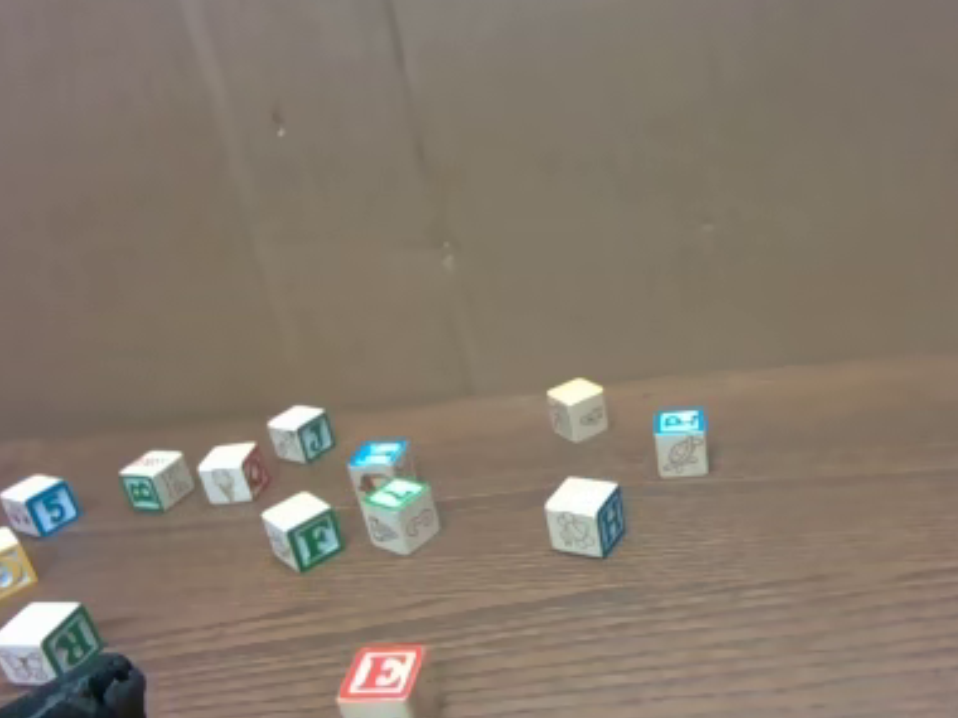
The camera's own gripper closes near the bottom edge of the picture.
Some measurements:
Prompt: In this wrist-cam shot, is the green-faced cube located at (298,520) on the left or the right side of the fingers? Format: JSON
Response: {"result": "left"}

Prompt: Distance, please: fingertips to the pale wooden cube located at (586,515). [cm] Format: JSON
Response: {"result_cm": 33.0}

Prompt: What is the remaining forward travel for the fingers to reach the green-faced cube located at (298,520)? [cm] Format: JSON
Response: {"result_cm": 31.5}

